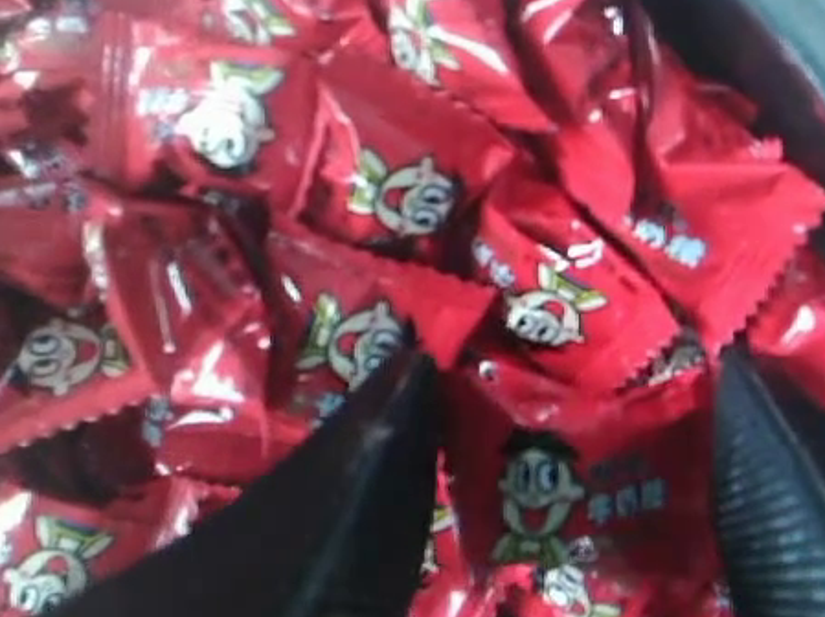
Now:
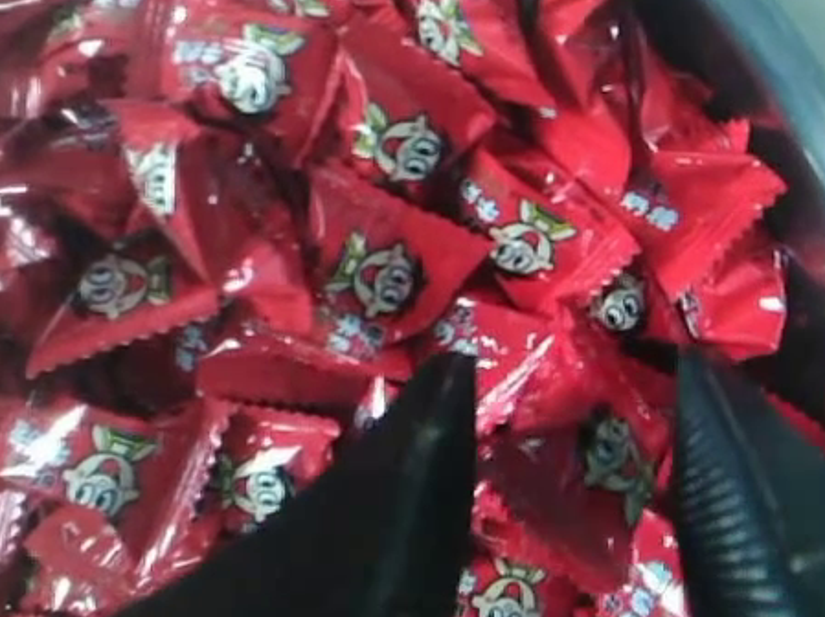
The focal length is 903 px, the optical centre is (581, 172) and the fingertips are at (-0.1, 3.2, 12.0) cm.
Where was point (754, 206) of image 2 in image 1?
[795, 228]
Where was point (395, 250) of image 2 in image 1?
[378, 310]
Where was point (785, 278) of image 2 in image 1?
out of view
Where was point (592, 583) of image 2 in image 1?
out of view
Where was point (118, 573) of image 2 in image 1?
out of view
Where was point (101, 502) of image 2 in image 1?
[48, 606]
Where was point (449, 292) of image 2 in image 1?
[450, 355]
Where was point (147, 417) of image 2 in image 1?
[103, 505]
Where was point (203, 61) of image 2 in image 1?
[168, 110]
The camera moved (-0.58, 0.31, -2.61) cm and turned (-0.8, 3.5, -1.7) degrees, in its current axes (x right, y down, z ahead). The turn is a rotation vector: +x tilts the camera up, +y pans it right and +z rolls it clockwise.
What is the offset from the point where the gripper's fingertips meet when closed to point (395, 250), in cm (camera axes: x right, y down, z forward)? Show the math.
Same point in image 1: (378, 310)
Lens distortion: small
Without the rotation = (378, 310) rotated by (0.8, -3.5, 1.7) degrees = (316, 292)
Shift in x = 316 − 395 = -79 px
Pixels from centre = 316 − 581 = -265 px
Depth = (focal length × move right − pixels from centre × move ahead) ÷ shift = (903 × (-0.58) − (-265) × (-2.61)) ÷ (-79) = (-523.74 − 691.65) ÷ (-79) = -1215.39 ÷ (-79) = 15.4 cm
Right of the camera = (x − centre x) × depth ÷ focal length = (395 − 581) × 15.4 ÷ 903 = -3.2 cm
Down from the camera = (y − centre y) × depth ÷ focal length = (250 − 172) × 15.4 ÷ 903 = 1.3 cm
From the fingertips = (right, down, depth) − fingertips = (-3.2, 1.3, 15.4) − (-0.1, 3.2, 12.0) = (-3.1, -1.9, 3.4) cm
Between the fingers? no
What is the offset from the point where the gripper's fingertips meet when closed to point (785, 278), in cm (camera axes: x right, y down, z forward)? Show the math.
Same point in image 1: out of view, so can't triangulate
Depth by eye ≈ 15.2 cm
Right of the camera = (x − centre x) × depth ÷ focal length = (785 − 581) × 15.2 ÷ 903 = 3.4 cm
Down from the camera = (y − centre y) × depth ÷ focal length = (278 − 172) × 15.2 ÷ 903 = 1.8 cm
From the fingertips = (right, down, depth) − fingertips = (3.4, 1.8, 15.2) − (-0.1, 3.2, 12.0) = (3.5, -1.4, 3.2) cm
Between the fingers? no
